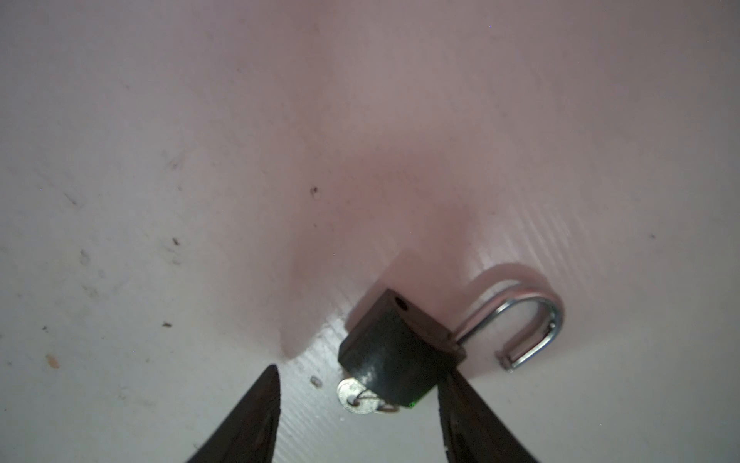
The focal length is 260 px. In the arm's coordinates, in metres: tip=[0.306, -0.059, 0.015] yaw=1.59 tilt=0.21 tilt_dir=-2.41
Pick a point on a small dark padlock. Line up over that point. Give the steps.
Small dark padlock: at (399, 352)
Going straight down, the gripper lands at: (353, 369)
Error right in the image ~ 0.015 m
Error up in the image ~ 0.021 m
Image right, in the arm's axes = (cos(yaw), sin(yaw)) = (cos(1.59), sin(1.59)) = (-0.019, 1.000)
Image up, in the arm's axes = (-sin(yaw), cos(yaw)) = (-1.000, -0.019)
Move = error right * image right + error up * image up = 0.015 * (-0.019, 1.000) + 0.021 * (-1.000, -0.019) = (-0.021, 0.015) m
New position = tip + move = (0.306, -0.059) + (-0.021, 0.015) = (0.285, -0.044) m
Length of the move = sqrt((-0.021)**2 + 0.015**2) = 0.026 m
Already lined up (within 0.02 m)? 0.026 >= 0.02, so no
